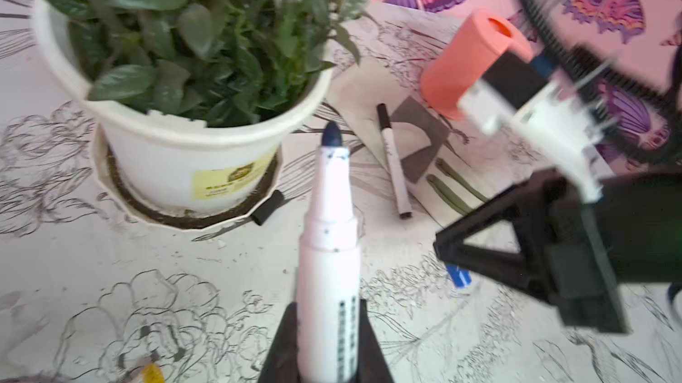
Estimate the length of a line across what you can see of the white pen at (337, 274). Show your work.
True size ≈ 1.2 cm
Opposite edges: (298, 273), (359, 275)
Size in the image = √((359 - 298)² + (275 - 273)²) = 61 px
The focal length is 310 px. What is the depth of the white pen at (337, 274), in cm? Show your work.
Depth = focal length × true size / size in the image = 310 × 1.2 / 61 = 6.1 cm
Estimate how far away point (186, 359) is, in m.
0.22
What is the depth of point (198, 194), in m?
0.23
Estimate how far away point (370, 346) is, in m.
0.07
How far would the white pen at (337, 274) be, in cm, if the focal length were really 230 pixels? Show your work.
Depth = focal length × true size / size in the image = 230 × 1.2 / 61 = 4.5 cm
